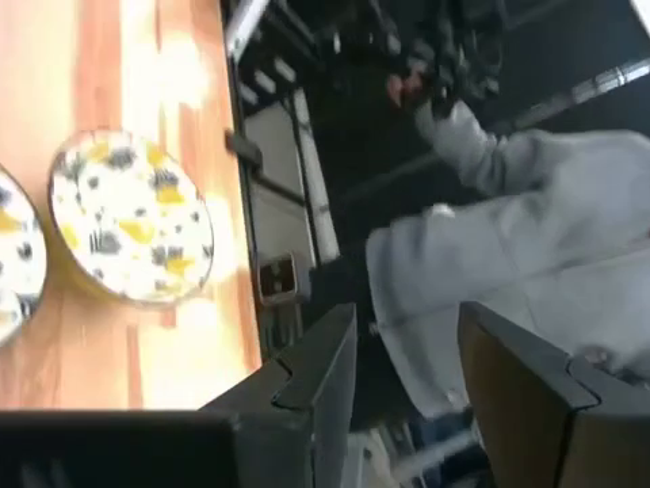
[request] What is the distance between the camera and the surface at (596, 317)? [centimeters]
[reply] 57.4 cm
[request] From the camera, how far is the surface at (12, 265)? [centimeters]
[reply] 24.4 cm
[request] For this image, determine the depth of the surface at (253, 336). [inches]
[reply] 17.3 in
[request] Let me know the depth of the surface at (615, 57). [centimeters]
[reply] 189.9 cm
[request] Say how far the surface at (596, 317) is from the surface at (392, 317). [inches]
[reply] 11.9 in
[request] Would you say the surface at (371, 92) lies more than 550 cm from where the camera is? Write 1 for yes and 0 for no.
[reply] 0
